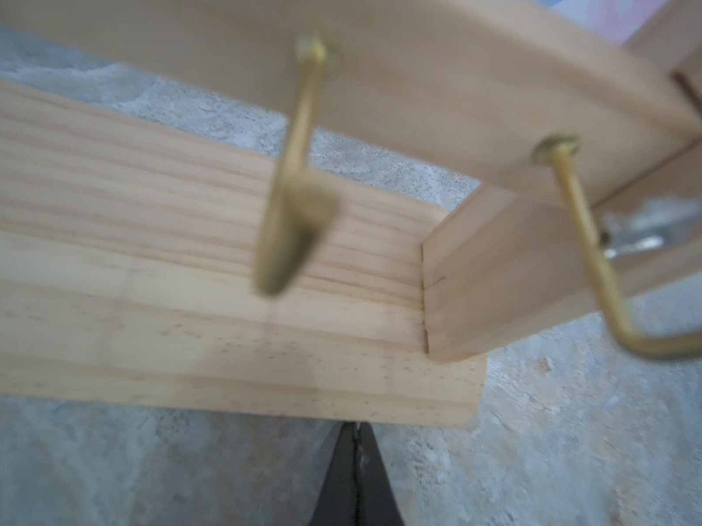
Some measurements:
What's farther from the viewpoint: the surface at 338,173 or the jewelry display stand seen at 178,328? The surface at 338,173
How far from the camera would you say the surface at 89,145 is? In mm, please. 113 mm
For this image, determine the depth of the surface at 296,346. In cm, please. 9.9 cm
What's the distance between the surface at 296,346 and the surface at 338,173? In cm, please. 8.6 cm
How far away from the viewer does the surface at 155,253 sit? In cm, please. 10.1 cm
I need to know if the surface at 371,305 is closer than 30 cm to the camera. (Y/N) Y
